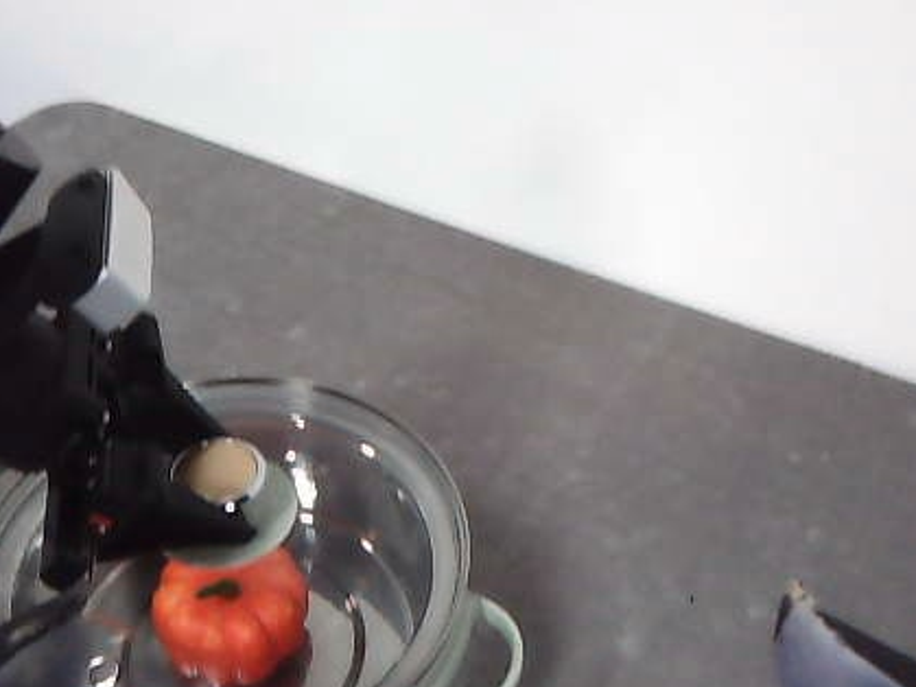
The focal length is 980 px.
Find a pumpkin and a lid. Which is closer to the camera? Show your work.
Pumpkin: pixel (230, 624), depth ≈ 49.2 cm
Lid: pixel (377, 543), depth ≈ 56.3 cm
Comparison: 49.2 < 56.3
Answer: pumpkin
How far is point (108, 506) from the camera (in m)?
0.392
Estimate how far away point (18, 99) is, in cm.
108.9
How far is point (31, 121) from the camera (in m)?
1.009
